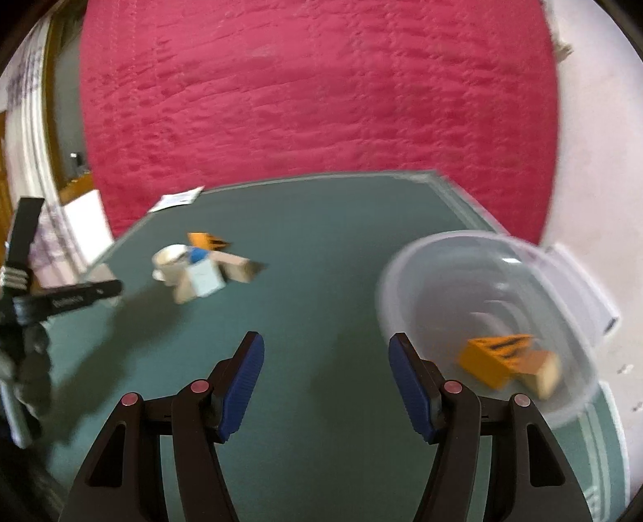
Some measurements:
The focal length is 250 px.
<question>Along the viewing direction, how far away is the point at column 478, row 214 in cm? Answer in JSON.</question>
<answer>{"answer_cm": 37.3}</answer>
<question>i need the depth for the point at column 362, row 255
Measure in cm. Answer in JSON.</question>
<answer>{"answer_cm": 30.3}</answer>
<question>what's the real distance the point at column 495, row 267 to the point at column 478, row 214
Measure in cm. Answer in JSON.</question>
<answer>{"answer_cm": 16.6}</answer>
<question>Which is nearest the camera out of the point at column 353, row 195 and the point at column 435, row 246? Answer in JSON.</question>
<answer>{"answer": "point at column 435, row 246"}</answer>
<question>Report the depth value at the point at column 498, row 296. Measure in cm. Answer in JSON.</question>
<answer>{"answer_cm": 21.3}</answer>
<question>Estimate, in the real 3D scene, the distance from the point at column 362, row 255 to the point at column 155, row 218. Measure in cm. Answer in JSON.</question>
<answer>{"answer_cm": 53.1}</answer>
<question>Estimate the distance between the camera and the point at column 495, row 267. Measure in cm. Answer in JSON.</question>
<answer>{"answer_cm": 24.8}</answer>
